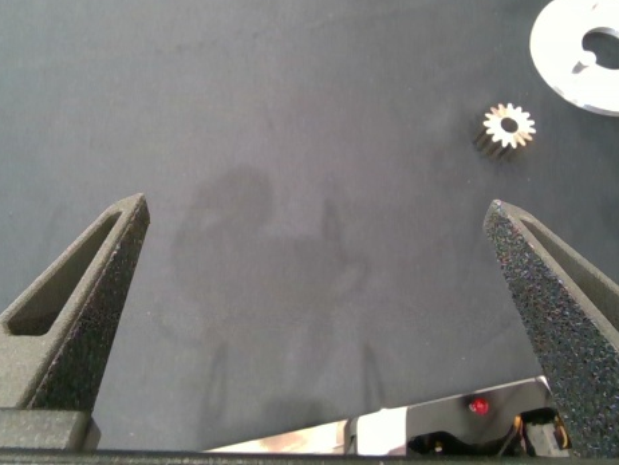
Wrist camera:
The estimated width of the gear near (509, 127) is 4.0 centimetres.
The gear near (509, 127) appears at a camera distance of 36.6 centimetres.
